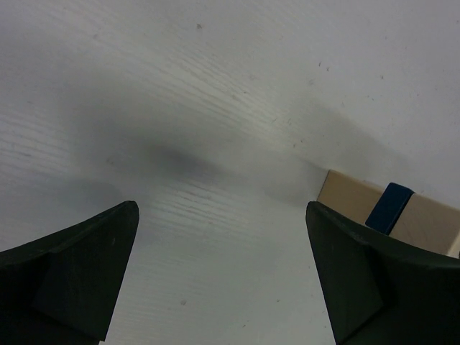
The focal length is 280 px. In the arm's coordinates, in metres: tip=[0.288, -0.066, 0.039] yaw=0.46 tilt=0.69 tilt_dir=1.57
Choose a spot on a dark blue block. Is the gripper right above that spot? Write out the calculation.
Dark blue block: pixel (387, 211)
Where the gripper would land: (195, 192)
Error right in the picture ≈ 0.111 m
Error up in the picture ≈ -0.006 m
Picture right, in the arm's axes = (cos(yaw), sin(yaw)) = (cos(0.46), sin(0.46)) = (0.896, 0.444)
Picture up, in the arm's axes = (-sin(yaw), cos(yaw)) = (-0.444, 0.896)
Move = error right * picture right + error up * picture up = 0.111 * (0.896, 0.444) + (-0.006) * (-0.444, 0.896) = (0.102, 0.044) m
Target = tip + move = (0.288, -0.066) + (0.102, 0.044) = (0.390, -0.022) m
Distance to move = sqrt(0.102^2 + 0.044^2) = 0.111 m
Lined up (within 0.02 m)? 0.111 >= 0.02, so no
